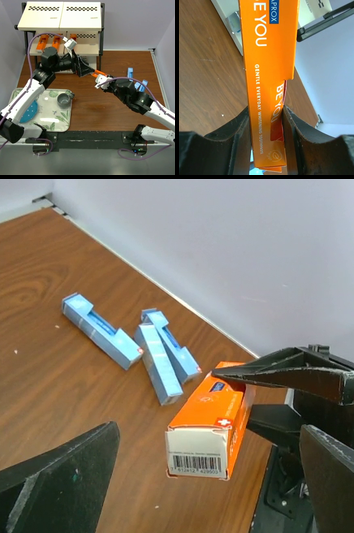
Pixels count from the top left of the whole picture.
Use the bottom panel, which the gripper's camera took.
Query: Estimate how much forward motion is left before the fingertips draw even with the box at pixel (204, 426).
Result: The axial distance from the jaws to the box at pixel (204, 426) is 0.6 inches.
